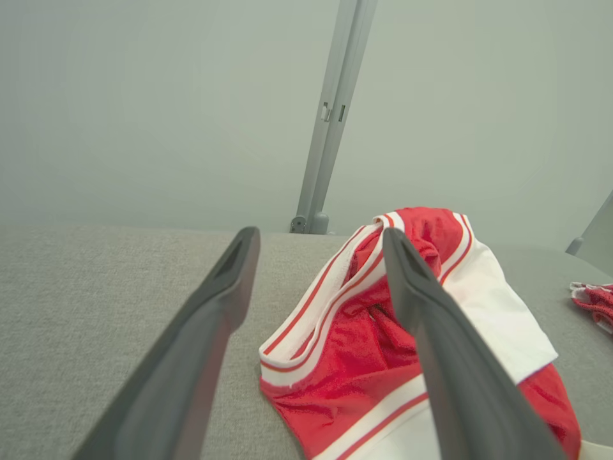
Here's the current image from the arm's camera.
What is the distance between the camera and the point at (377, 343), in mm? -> Roughly 230 millimeters.
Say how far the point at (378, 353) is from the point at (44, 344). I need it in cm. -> approx 23.7 centimeters
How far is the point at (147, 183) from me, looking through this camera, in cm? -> It's roughly 62.7 centimeters from the lens.
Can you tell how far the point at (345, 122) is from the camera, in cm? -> Looks like 66.6 centimeters.
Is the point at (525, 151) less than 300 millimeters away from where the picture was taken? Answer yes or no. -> No
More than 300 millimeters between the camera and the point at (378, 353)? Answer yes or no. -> No
